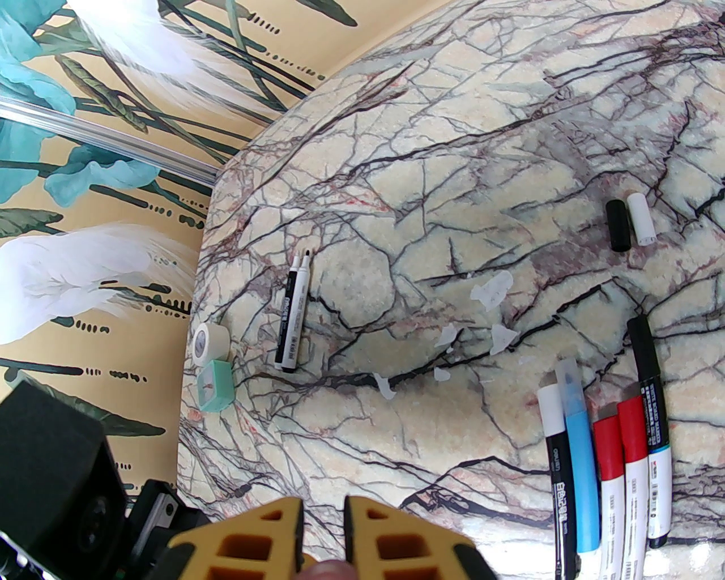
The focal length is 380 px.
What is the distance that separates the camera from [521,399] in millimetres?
220

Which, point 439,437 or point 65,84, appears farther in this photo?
point 65,84

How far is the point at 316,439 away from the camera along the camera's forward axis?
1.188ft

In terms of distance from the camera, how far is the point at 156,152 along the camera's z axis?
745 mm

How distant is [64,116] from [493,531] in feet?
3.127

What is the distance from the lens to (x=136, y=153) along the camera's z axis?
72.5 cm

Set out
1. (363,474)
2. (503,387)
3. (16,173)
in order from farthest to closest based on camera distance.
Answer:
(16,173)
(363,474)
(503,387)

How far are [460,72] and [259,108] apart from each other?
418 mm

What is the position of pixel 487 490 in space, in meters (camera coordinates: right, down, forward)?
(0.111, 0.136, 0.218)

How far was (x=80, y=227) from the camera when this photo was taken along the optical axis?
2.104 ft

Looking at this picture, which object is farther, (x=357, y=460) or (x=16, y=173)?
(x=16, y=173)

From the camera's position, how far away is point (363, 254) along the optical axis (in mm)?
372

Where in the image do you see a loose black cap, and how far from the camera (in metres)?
(618,225), 0.178 metres

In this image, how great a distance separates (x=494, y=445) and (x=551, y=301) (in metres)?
0.104

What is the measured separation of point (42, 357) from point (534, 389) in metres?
0.761

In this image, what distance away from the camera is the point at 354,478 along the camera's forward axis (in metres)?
0.313

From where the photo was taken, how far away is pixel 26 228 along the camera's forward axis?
560 millimetres

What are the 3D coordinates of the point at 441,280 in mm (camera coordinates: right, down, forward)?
(91, -11, 295)
